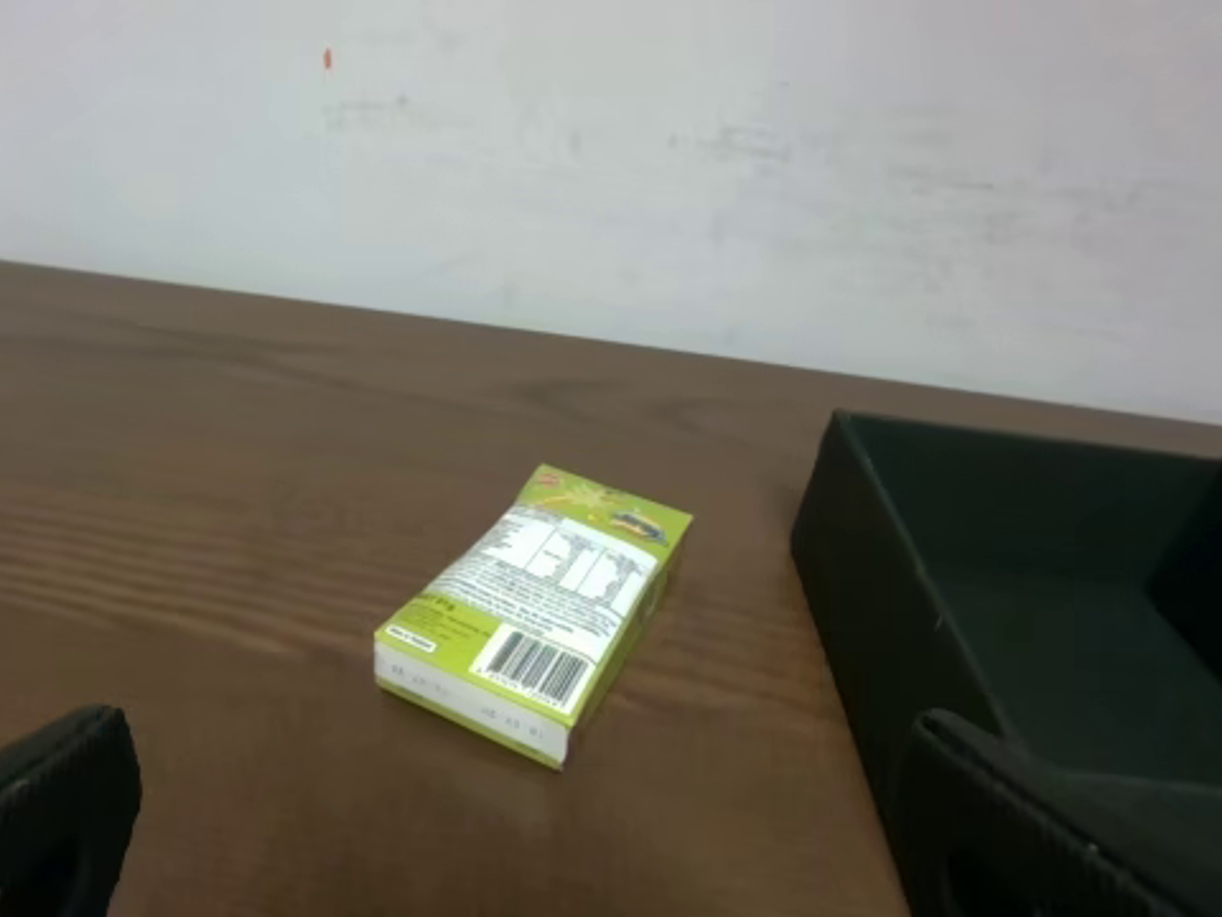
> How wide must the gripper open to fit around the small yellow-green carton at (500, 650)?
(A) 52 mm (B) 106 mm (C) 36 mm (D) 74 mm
D
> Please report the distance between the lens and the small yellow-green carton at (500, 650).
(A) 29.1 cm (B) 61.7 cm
A
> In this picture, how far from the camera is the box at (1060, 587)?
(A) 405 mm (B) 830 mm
A
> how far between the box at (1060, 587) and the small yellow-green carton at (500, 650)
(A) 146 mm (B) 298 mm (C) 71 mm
B
